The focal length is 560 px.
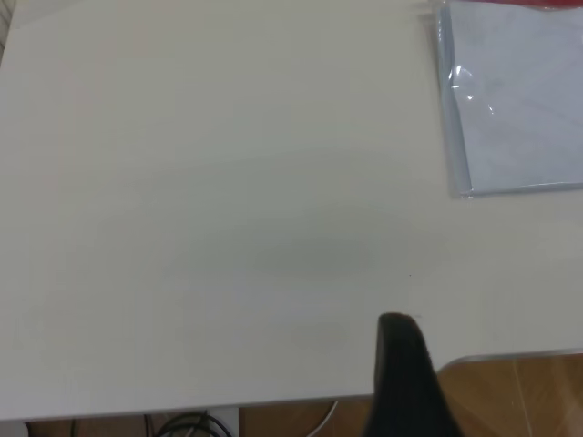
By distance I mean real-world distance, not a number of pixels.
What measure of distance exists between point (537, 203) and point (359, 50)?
0.24 m

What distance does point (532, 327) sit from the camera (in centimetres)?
46.8

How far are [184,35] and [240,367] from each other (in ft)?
1.24

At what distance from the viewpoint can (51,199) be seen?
1.775 feet

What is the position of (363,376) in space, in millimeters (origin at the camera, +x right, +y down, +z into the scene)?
(53, 124, 456)

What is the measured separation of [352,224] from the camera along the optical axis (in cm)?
51.6

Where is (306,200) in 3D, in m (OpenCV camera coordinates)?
(0.008, -0.023, 0.529)

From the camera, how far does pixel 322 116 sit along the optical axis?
0.57 m

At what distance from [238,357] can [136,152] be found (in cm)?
23.5

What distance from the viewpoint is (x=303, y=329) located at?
0.47 meters

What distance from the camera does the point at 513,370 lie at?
1.20 metres

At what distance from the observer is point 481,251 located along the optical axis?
19.63 inches

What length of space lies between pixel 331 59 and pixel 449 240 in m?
0.24

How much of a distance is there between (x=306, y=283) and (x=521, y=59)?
328mm

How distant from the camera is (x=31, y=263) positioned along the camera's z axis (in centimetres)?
51.3

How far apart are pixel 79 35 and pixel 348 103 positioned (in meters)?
0.31

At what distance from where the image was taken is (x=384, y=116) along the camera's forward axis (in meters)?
0.57

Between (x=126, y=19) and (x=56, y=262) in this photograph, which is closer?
(x=56, y=262)

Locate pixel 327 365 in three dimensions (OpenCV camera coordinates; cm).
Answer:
(2.5, 11.6, 46.1)

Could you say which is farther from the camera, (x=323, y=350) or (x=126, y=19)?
(x=126, y=19)
